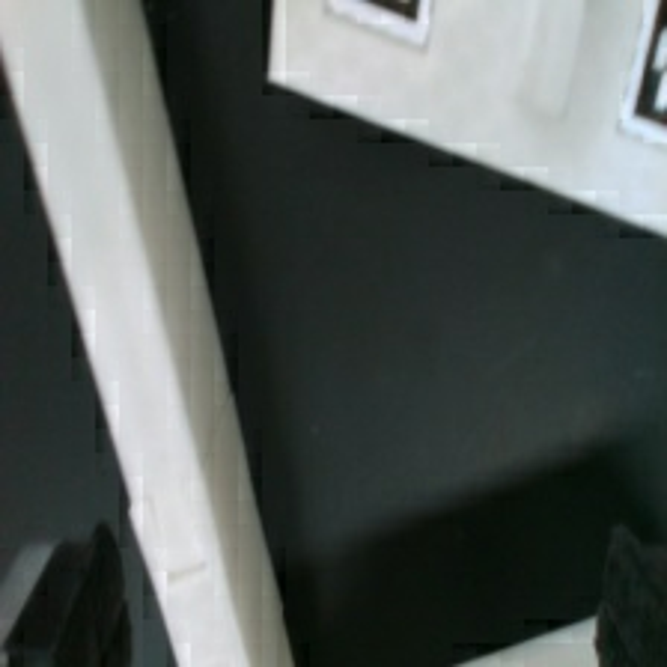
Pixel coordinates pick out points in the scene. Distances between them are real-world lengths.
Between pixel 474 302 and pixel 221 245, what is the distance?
77 mm

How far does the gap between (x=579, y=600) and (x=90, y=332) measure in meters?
0.156

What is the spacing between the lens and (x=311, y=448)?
0.155 meters

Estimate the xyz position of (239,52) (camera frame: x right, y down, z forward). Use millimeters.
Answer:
(-27, -43, 130)

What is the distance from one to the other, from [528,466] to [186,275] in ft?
0.360

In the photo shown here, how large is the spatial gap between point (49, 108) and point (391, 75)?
0.081 metres

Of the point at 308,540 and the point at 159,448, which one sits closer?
the point at 159,448

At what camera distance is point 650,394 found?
0.143 m

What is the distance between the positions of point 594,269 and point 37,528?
0.630 feet

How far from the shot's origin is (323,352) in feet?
0.484

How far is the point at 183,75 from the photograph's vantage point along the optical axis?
5.23 inches

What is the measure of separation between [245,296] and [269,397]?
0.020 m

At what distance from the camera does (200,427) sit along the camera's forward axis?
128 millimetres

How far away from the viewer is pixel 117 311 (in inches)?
4.55

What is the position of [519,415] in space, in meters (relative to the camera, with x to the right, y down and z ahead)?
(0.057, 0.015, 0.147)

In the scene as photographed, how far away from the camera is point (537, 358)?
143 millimetres

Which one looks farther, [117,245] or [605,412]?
[605,412]

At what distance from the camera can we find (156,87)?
0.424 feet

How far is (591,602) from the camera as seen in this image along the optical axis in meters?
0.158

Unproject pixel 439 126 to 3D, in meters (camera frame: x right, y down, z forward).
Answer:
(0.027, -0.030, 0.125)
